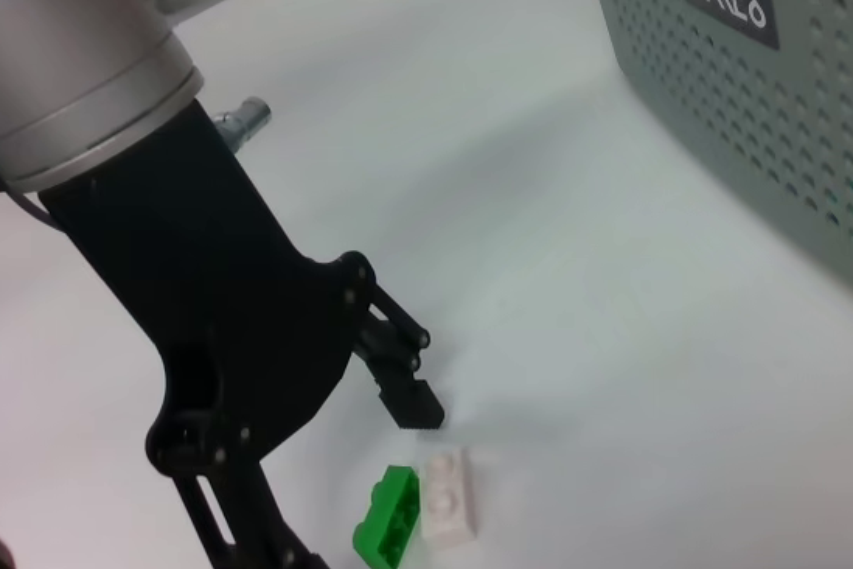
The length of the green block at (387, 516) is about three centimetres.
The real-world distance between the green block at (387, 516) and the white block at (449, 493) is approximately two centimetres.
